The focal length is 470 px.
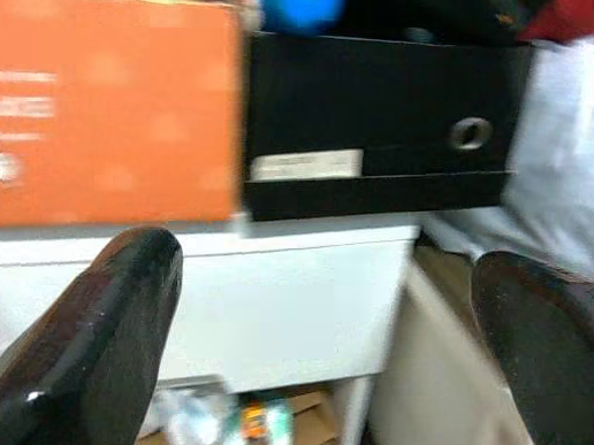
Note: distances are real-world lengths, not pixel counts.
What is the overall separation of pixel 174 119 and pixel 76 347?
0.254m

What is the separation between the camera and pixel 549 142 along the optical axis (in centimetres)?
37.1

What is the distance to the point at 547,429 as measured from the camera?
0.256 ft

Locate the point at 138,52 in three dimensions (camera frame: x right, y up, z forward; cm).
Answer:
(-8.9, 9.5, 27.5)

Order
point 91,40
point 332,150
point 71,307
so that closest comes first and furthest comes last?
point 71,307
point 91,40
point 332,150

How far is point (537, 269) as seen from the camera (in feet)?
0.271

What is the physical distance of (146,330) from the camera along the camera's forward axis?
79 mm

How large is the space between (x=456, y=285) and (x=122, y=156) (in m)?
0.290

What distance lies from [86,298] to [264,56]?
0.252 meters

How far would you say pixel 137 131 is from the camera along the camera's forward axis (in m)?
0.294

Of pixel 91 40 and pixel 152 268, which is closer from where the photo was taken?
pixel 152 268

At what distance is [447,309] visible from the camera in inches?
15.58

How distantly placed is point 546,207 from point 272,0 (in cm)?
25.0

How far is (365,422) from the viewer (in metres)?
0.642

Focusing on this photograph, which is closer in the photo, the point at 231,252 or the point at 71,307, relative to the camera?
the point at 71,307

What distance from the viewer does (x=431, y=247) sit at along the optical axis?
456mm

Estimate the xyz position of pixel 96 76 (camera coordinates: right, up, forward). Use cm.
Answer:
(-11.2, 8.2, 27.5)

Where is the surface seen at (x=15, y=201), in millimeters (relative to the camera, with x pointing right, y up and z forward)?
(-169, 12, 295)

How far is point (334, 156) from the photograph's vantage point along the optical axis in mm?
339

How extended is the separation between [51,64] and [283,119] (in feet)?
0.443

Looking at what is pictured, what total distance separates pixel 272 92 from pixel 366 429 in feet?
1.660

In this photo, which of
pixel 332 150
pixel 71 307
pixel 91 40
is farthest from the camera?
pixel 332 150
